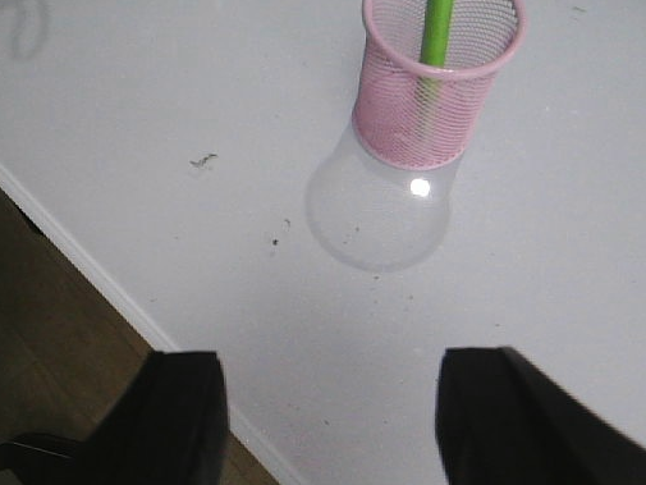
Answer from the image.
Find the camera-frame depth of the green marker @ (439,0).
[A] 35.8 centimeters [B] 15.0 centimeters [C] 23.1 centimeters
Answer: [A] 35.8 centimeters
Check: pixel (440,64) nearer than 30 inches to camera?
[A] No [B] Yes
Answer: [B] Yes
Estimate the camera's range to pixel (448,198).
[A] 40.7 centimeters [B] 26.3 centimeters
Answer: [A] 40.7 centimeters
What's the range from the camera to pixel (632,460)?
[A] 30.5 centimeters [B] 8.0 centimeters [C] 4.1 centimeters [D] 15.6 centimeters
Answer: [B] 8.0 centimeters
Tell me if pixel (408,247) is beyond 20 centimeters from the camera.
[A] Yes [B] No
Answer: [A] Yes
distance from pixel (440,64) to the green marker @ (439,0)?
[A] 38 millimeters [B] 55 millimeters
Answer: [A] 38 millimeters
